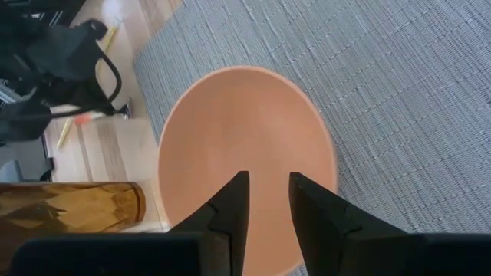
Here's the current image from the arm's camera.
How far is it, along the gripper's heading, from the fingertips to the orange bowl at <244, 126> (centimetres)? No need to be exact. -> 13 centimetres.
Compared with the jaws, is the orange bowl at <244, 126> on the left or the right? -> Looks like left.
